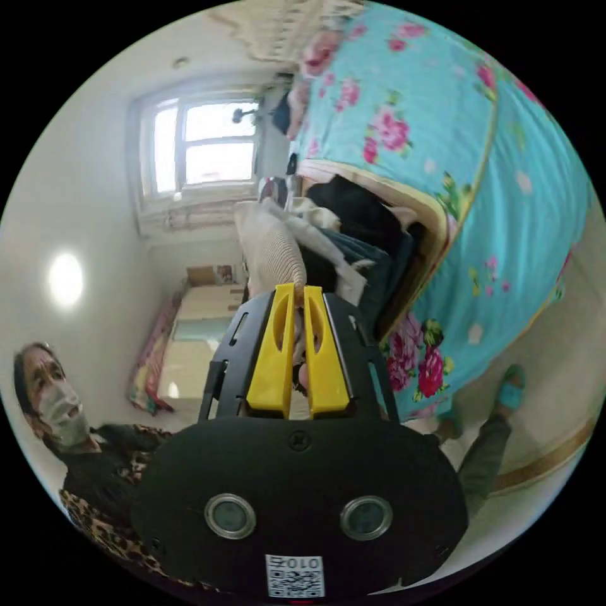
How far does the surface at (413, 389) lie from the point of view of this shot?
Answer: Approximately 42 cm.
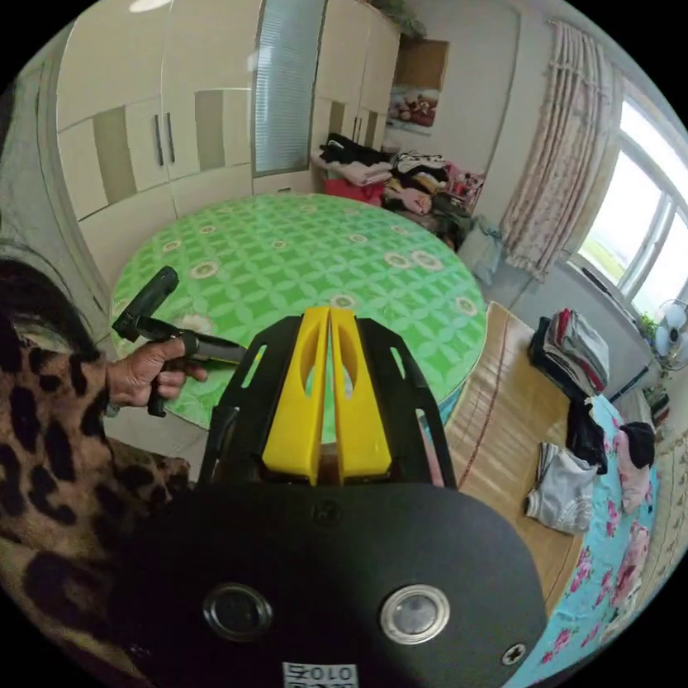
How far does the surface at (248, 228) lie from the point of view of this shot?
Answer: Approximately 80 cm.
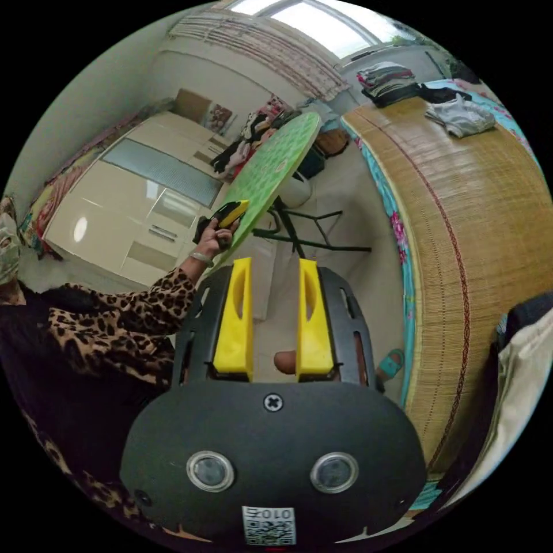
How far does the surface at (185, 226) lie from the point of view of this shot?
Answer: Approximately 145 cm.
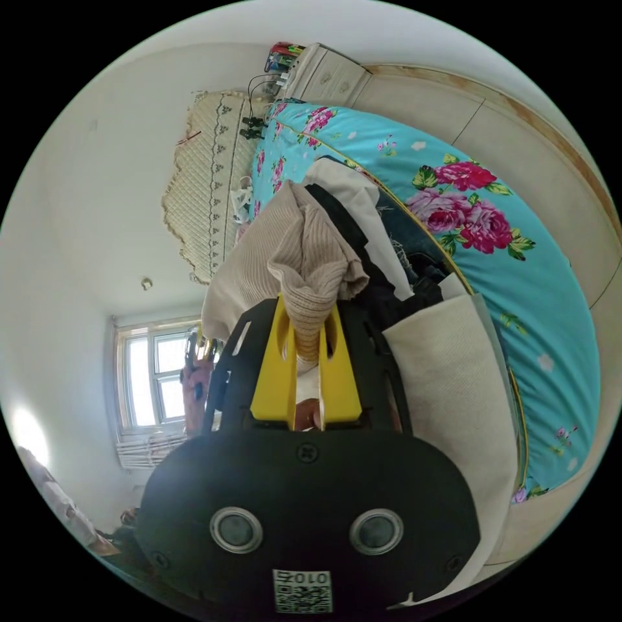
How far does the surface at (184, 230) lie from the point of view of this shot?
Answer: Approximately 168 cm.
